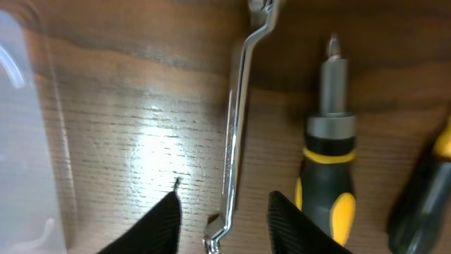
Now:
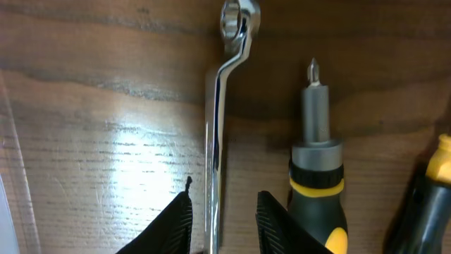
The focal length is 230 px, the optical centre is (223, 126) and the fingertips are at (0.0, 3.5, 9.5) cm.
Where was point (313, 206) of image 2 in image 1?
[324, 171]
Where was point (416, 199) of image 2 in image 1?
[422, 173]
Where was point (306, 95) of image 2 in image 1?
[324, 68]
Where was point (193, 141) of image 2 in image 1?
[216, 109]
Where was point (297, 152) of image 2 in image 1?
[312, 122]
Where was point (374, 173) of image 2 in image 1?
[385, 148]
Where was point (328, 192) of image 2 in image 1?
[339, 159]
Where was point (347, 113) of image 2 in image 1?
[361, 89]
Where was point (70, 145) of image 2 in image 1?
[105, 109]
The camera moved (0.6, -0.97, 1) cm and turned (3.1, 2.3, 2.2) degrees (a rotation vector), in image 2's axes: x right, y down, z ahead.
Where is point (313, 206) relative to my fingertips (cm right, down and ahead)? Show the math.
In image 1: (324, 171)
Lens distortion: small
Corrected for the turn = (324, 171) rotated by (-3.1, -2.3, -2.2) degrees = (316, 179)
Disparity in y = 179 − 206 = -27 px
Pixels from centre = 179 − 126 = 53 px
Depth = (focal length × move down − pixels from centre × move ahead) / disparity = (230 × (-0.97) − 53 × 1) / (-27) = (-223.1 − 53) / (-27) = -276.1 / (-27) = 10.2 cm
Right of the camera = (x − centre x) × depth / focal length = (313 − 223) × 10.2 / 230 = 4.0 cm
Down from the camera = (y − centre y) × depth / focal length = (206 − 126) × 10.2 / 230 = 3.5 cm
Offset = (right, down, depth) − fingertips = (4.0, 3.5, 10.2) − (0.0, 3.5, 9.5) = (4.0, 0.0, 0.7) cm
Would the fingertips close on that exact spot? maybe
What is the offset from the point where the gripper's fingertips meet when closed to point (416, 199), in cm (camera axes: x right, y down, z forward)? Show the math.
In image 1: (422, 173)
Lens distortion: small
Corrected for the turn = (422, 173) rotated by (-3.1, -2.3, -2.2) degrees = (410, 177)
Disparity in y = 177 − 199 = -22 px
Pixels from centre = 177 − 126 = 51 px
Depth = (focal length × move down − pixels from centre × move ahead) / disparity = (230 × (-0.97) − 51 × 1) / (-22) = (-223.1 − 51) / (-22) = -274.1 / (-22) = 12.5 cm
Right of the camera = (x − centre x) × depth / focal length = (416 − 223) × 12.5 / 230 = 10.5 cm
Down from the camera = (y − centre y) × depth / focal length = (199 − 126) × 12.5 / 230 = 4.0 cm
Offset = (right, down, depth) − fingertips = (10.5, 4.0, 12.5) − (0.0, 3.5, 9.5) = (10.5, 0.5, 3.0) cm
Would the fingertips close on that exact spot? no
